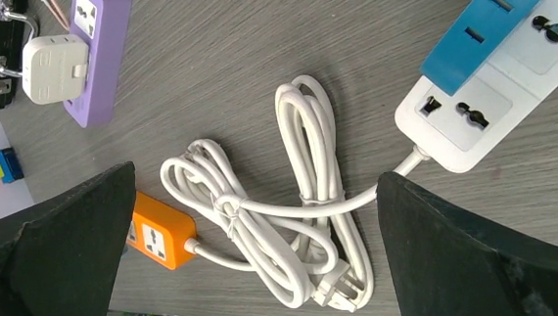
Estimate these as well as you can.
Say the depth of the white strip located at (490,97). Roughly is fine.
about 200 mm
From where the camera stands, is pixel (283,78) or pixel (137,4) closer?
pixel (283,78)
How far into the scene is pixel (420,176), counting from the camera? Roughly is fine.
about 268 mm
What distance separates pixel (420,176) from the white strip located at (490,97)? Roughly is fine.
about 80 mm
Of pixel (213,45) and pixel (322,210), which has the smaller depth?
pixel (322,210)
distance from camera to pixel (163,171)? Roughly is fine.
about 368 mm
What's the distance between pixel (213,45) and pixel (283,78)? Roughly is fine.
about 72 mm
